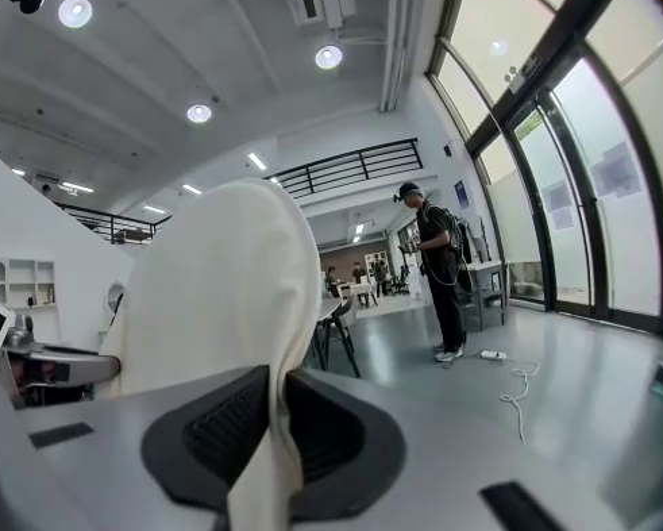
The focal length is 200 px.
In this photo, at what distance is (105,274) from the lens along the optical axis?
6.819 feet

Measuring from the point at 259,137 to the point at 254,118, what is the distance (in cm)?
52.5

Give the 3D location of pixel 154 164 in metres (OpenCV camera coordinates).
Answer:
(-4.740, -2.948, 3.985)

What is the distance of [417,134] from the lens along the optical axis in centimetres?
402.7

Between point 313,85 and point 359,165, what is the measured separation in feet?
7.083

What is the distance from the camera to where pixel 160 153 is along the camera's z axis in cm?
390.1

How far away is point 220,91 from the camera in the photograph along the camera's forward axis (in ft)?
10.458

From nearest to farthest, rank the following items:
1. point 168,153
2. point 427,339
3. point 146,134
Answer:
point 427,339, point 146,134, point 168,153

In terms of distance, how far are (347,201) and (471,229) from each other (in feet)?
7.446

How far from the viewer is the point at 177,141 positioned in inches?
152.90

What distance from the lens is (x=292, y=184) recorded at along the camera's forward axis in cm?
439.9

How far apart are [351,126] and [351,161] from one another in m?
1.020

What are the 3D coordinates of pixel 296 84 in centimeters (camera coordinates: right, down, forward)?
(-56.7, -404.3, 366.4)

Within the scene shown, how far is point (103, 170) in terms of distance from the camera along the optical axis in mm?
3095

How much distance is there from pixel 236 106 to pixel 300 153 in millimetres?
1945

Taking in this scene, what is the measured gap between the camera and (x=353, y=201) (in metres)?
4.072

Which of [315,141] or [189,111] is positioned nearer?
[189,111]

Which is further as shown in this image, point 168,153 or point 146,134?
point 168,153

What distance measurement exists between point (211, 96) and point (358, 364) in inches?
222.97

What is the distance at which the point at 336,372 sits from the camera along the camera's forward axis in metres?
1.960

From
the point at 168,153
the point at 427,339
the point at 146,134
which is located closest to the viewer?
the point at 427,339

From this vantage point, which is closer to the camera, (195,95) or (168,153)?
(195,95)

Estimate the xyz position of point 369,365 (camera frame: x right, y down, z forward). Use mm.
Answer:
(427, 1040, 2051)
